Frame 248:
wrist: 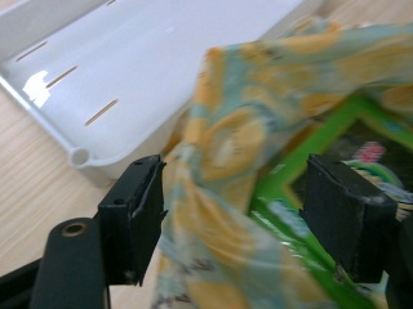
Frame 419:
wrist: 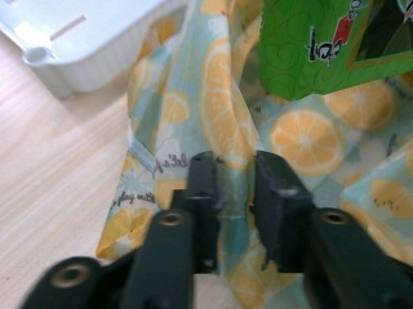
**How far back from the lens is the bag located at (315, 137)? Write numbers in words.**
Two hundred five millimetres

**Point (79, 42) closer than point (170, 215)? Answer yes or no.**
No

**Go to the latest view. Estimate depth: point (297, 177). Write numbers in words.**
Eighty-one millimetres

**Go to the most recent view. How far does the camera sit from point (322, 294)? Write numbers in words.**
Sixty-four millimetres

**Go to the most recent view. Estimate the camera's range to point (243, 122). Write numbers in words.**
Ninety-five millimetres

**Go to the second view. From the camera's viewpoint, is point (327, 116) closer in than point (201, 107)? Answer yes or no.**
No

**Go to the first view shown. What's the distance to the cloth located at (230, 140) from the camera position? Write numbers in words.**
One hundred seventy-one millimetres

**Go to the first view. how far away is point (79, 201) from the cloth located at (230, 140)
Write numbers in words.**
One hundred twenty-five millimetres

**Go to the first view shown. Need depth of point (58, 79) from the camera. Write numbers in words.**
Two hundred sixty-three millimetres

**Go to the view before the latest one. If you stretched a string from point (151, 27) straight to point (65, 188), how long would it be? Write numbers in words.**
One hundred eighty-five millimetres

